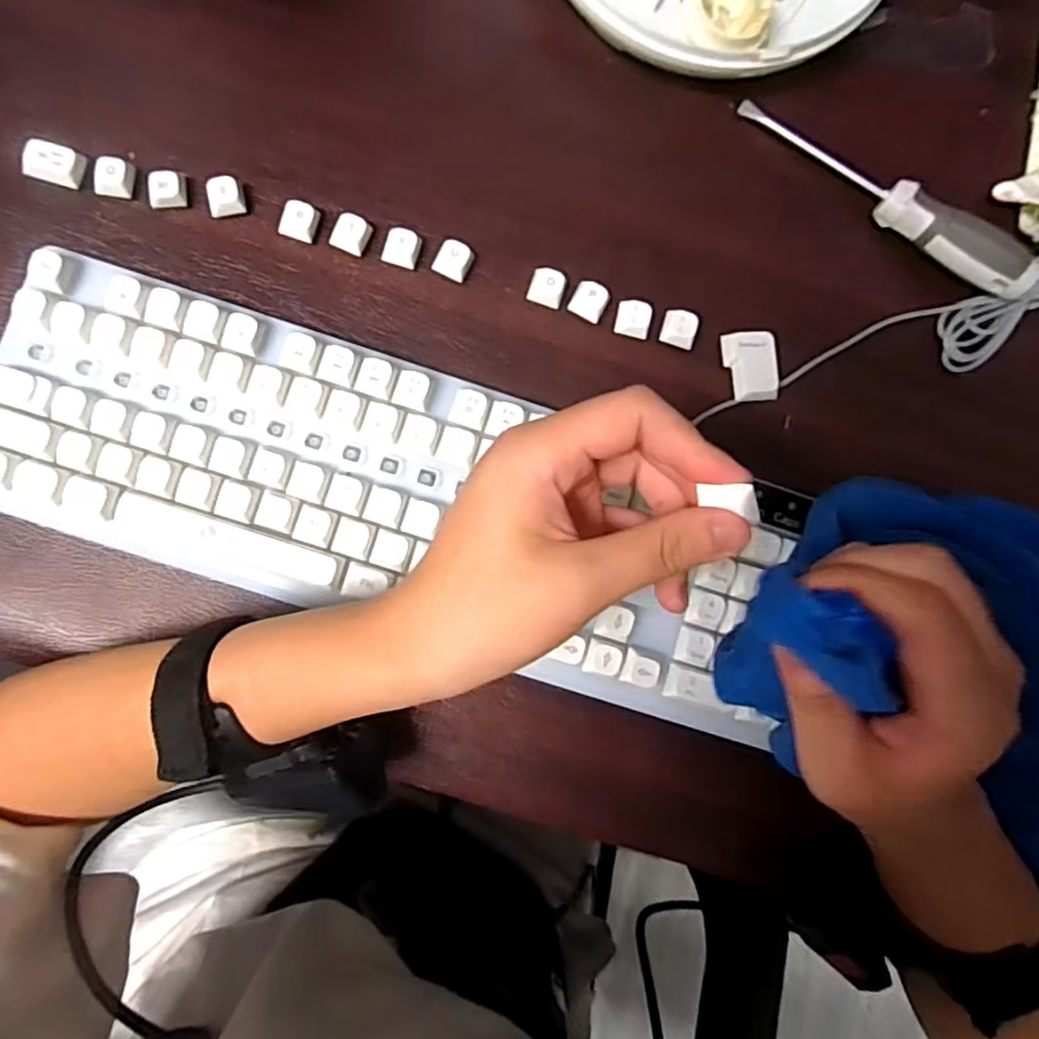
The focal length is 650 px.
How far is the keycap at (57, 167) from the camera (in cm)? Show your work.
Endpoints: (21, 153), (85, 171)
True size ≈ 3.3 cm
Size in the image = √((85 − 21)² + (171 − 153)²) = 66 px
Depth = focal length × true size ÷ size in the image = 650 × 3.3 ÷ 66 = 32.5 cm
